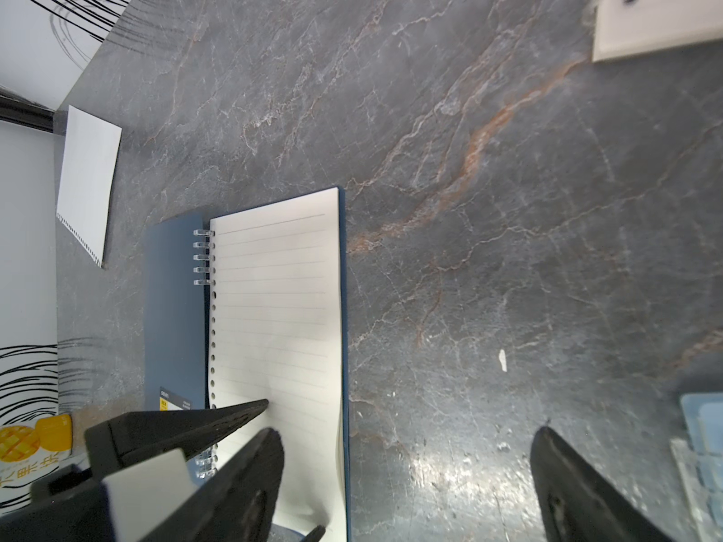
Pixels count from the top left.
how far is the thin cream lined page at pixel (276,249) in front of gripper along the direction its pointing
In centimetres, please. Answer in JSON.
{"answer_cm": 13}
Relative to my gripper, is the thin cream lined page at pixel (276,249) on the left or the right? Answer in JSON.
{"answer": "left"}
